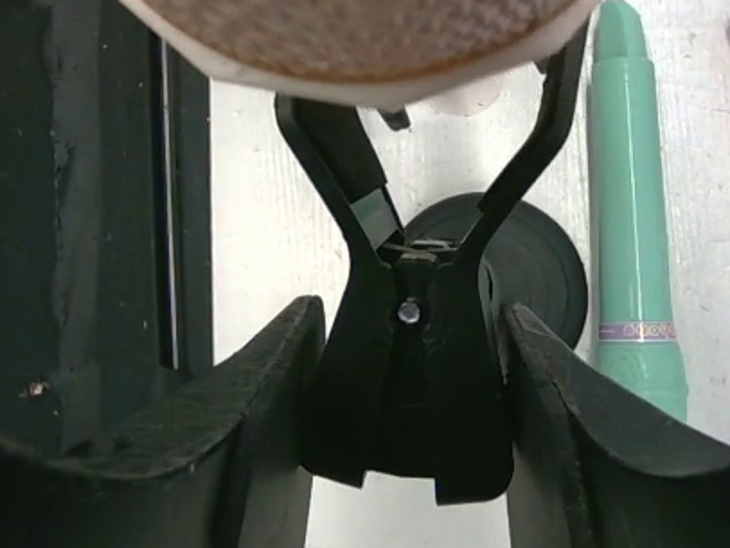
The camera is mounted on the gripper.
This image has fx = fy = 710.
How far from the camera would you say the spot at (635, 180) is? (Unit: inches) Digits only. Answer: 13.3
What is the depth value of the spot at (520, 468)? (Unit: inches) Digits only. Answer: 4.3
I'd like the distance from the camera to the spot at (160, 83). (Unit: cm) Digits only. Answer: 43.2
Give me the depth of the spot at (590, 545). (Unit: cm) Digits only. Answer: 6.2
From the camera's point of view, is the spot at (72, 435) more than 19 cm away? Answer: yep
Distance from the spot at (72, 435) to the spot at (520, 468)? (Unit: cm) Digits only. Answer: 38.2
